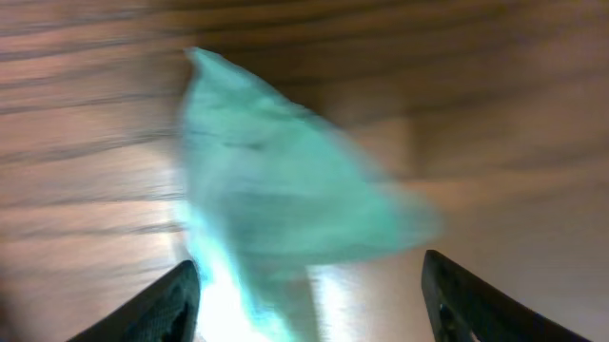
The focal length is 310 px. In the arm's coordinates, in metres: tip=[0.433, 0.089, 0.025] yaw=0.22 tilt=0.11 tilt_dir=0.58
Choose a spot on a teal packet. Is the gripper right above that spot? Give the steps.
Teal packet: pixel (284, 212)
Spot straight below the gripper: (293, 222)
Error right in the picture ≈ -0.004 m
Error up in the picture ≈ 0.005 m
Picture right, in the arm's axes = (cos(yaw), sin(yaw)) = (cos(0.22), sin(0.22)) = (0.976, 0.218)
Picture up, in the arm's axes = (-sin(yaw), cos(yaw)) = (-0.218, 0.976)
Move = error right × picture right + error up × picture up = -0.004 × (0.976, 0.218) + 0.005 × (-0.218, 0.976) = (-0.005, 0.004) m
Target = tip + move = (0.433, 0.089) + (-0.005, 0.004) = (0.428, 0.093) m
Distance to move = √((-0.005)² + 0.004²) = 0.006 m
Lined up (within 0.02 m)? 0.006 < 0.02, so yes
